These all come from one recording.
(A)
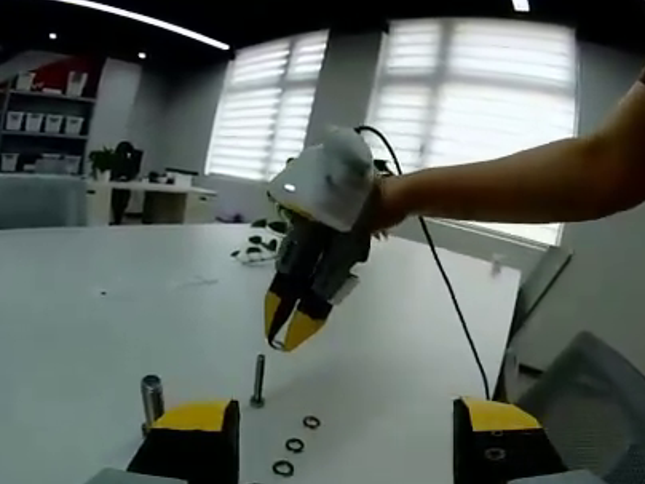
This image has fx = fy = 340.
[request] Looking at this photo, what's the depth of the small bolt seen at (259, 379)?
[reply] roughly 0.32 m
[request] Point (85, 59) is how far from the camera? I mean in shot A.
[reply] roughly 3.34 m
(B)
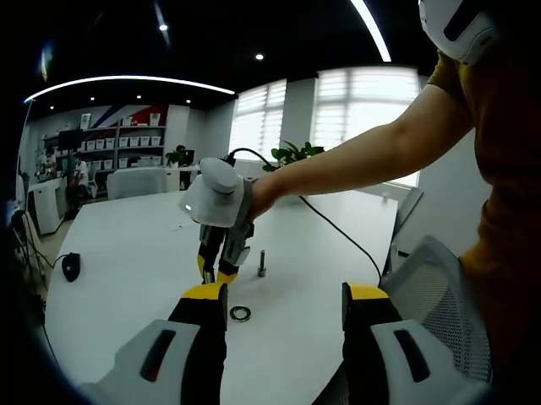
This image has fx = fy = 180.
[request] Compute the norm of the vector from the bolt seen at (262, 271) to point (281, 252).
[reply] roughly 0.12 m
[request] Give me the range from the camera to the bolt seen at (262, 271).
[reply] roughly 0.36 m
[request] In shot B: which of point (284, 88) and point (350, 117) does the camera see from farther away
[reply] point (284, 88)
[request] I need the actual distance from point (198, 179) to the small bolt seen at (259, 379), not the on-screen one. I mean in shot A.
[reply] roughly 4.22 m
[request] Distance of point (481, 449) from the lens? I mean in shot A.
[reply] roughly 0.07 m
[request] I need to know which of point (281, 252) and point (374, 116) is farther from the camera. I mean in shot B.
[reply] point (374, 116)
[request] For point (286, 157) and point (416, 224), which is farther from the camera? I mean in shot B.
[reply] point (416, 224)
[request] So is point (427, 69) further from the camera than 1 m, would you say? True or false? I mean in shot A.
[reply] true
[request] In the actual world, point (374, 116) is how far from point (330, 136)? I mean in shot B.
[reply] roughly 0.73 m
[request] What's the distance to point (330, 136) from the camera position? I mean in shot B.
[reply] roughly 2.39 m
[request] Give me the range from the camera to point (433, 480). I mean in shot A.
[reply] roughly 0.24 m
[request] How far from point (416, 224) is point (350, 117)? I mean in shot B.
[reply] roughly 1.66 m
